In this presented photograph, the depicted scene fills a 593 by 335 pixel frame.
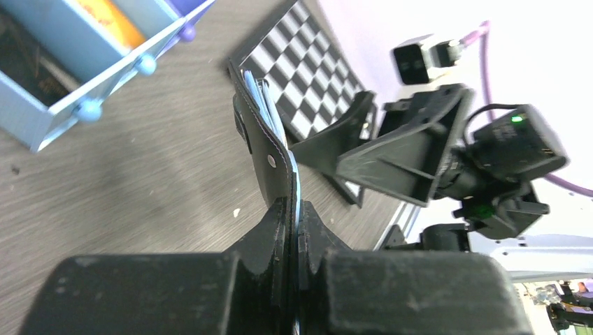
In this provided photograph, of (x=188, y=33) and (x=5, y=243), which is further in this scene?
(x=188, y=33)

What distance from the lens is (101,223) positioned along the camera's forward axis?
0.242 m

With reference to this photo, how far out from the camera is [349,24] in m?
0.729

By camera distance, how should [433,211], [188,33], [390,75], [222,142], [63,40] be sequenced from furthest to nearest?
[433,211]
[390,75]
[222,142]
[188,33]
[63,40]

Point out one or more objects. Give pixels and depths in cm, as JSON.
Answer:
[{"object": "blue tray", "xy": [105, 77], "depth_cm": 20.4}]

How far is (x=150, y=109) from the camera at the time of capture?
307mm

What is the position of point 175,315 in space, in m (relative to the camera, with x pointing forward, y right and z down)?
(0.030, -0.012, 0.015)

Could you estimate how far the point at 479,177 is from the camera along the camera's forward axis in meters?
0.301

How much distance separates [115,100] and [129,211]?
107 millimetres

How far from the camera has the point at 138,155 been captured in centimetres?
28.3

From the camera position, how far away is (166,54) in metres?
0.344

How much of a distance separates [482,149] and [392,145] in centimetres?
12.3

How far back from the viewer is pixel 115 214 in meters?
0.252

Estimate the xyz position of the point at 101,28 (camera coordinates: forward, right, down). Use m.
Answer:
(0.217, -0.142, -0.101)

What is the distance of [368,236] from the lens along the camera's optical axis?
54.7 cm

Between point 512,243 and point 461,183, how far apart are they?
211 millimetres

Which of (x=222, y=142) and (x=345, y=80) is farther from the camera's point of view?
(x=345, y=80)

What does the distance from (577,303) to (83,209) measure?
1512 mm
